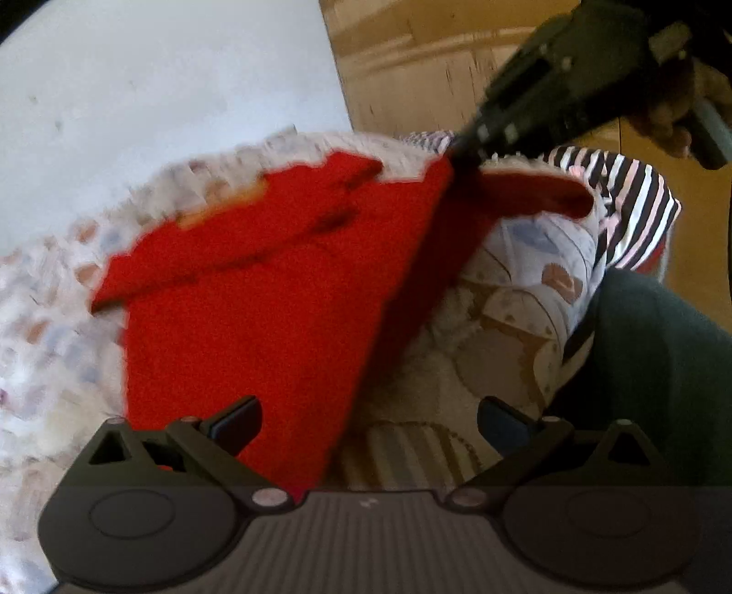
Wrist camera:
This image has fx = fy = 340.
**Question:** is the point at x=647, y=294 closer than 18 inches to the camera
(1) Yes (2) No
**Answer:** 1

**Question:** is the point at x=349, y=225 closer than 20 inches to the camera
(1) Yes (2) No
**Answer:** 1

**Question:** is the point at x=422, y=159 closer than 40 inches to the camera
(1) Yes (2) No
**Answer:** 1

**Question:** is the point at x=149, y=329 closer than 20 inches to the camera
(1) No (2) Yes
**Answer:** 2

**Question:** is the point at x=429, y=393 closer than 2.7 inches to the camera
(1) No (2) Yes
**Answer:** 1

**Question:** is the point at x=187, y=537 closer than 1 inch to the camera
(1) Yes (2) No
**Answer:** 2

